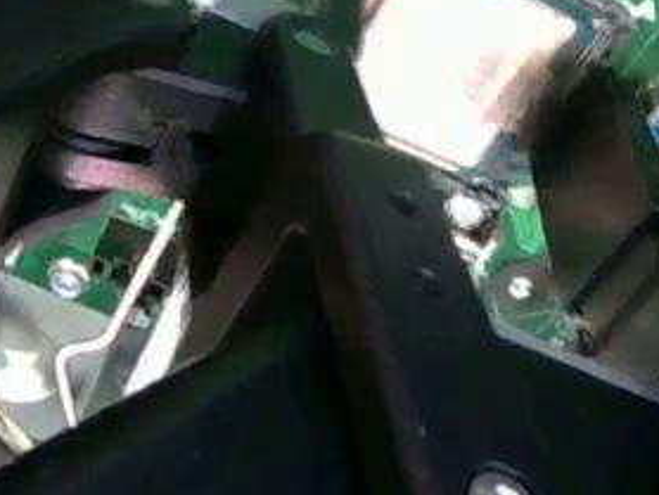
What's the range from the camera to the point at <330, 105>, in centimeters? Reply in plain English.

Looking through the camera, the point at <330, 105> is about 10.2 centimeters away.

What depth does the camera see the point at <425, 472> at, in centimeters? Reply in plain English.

Along the camera's viewing axis, the point at <425, 472> is 6.6 centimeters out.

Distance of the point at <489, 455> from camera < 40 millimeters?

No

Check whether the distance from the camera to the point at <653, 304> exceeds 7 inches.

No

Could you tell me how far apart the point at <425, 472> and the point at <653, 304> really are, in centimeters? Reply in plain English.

From the point at <425, 472> to the point at <653, 304> it is 5.7 centimeters.

